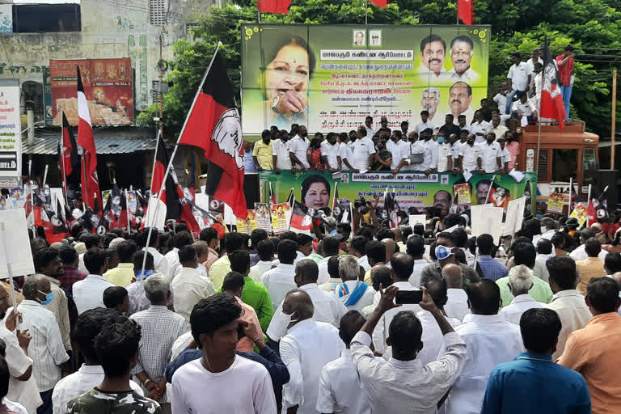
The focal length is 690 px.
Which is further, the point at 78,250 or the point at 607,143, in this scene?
the point at 607,143

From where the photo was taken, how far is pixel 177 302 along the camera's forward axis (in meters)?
5.90

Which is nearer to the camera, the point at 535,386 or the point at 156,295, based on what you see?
the point at 535,386

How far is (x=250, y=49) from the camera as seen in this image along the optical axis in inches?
809

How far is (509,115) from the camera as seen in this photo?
19.3m

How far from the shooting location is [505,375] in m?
3.47

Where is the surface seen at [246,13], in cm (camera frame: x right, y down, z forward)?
(-254, -766, 2725)

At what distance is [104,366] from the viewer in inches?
120

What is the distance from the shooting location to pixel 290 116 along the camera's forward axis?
21031mm

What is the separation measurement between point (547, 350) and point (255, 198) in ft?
38.7

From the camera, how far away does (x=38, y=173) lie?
27.9 metres

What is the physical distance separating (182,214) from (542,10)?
2186cm

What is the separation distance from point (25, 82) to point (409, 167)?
22.5 metres

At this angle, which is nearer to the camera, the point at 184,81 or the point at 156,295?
the point at 156,295

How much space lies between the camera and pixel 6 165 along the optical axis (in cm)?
1196

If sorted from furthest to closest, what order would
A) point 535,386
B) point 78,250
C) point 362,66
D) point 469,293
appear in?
point 362,66
point 78,250
point 469,293
point 535,386

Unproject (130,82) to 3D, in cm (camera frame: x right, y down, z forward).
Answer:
(-775, -535, 2967)

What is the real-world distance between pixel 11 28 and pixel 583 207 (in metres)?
31.8

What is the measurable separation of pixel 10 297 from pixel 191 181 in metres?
18.9

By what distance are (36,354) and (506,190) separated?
13451 millimetres

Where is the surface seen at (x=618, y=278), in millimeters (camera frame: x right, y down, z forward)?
(2521, 585, 5629)

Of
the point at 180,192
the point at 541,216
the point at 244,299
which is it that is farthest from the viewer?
the point at 541,216

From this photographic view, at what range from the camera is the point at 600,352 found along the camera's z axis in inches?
154
